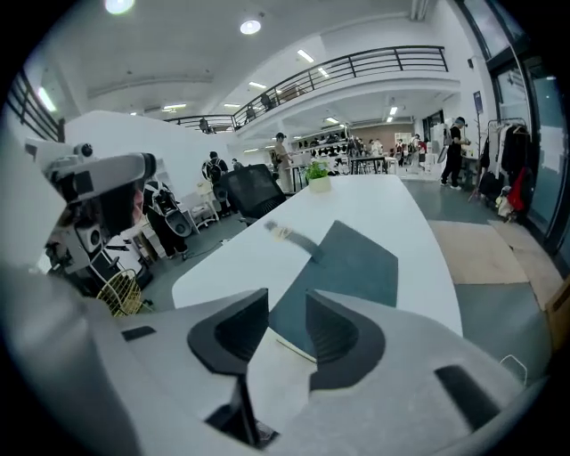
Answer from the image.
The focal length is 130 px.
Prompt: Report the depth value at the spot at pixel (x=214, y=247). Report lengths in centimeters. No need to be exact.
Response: Maybe 218 cm.

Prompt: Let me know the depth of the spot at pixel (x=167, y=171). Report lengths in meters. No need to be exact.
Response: Close to 2.42 m.

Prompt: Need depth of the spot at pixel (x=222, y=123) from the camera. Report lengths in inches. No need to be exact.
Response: The camera is 212 in from the spot at pixel (x=222, y=123).

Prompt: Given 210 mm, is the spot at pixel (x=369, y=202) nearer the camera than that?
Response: no

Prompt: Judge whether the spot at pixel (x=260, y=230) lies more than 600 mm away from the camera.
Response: no

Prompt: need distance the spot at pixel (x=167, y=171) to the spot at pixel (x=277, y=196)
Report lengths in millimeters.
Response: 3118 mm or so.

